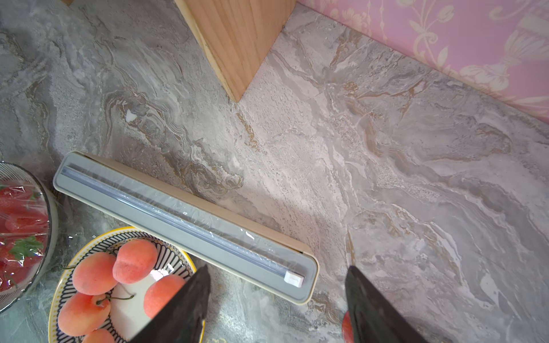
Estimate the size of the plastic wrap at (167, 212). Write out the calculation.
Physical span ~ 35.4 cm
Edge pixels: (63, 162), (314, 282)
Span in the image = sqrt((314 - 63)**2 + (282 - 162)**2) = 278 px
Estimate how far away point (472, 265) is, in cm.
26.7
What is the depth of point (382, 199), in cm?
28.6
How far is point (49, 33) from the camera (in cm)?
36.0
